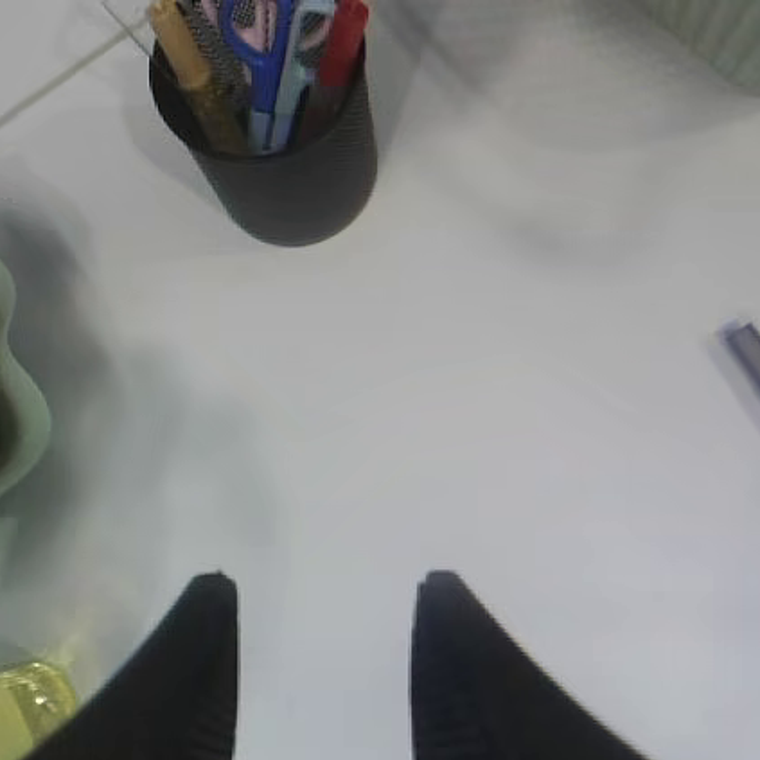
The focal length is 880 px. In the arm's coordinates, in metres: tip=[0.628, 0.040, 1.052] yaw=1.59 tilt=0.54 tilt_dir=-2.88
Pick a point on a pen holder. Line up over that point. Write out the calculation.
Pen holder: at (291, 171)
Where the gripper would land: (405, 568)
Gap right in the image ≈ -0.038 m
Gap up in the image ≈ 0.155 m
Image right, in the arm's axes = (cos(yaw), sin(yaw)) = (cos(1.59), sin(1.59)) = (-0.019, 1.000)
Image up, in the arm's axes = (-sin(yaw), cos(yaw)) = (-1.000, -0.019)
Move = gap right · image right + gap up · image up = -0.038 · (-0.019, 1.000) + 0.155 · (-1.000, -0.019) = (-0.154, -0.041) m
New position = tip + move = (0.628, 0.040) + (-0.154, -0.041) = (0.474, -0.001) m
Distance to move = √((-0.154)² + (-0.041)²) = 0.159 m
Lined up before the move (within 0.02 m)? 0.159 ≥ 0.02, so no
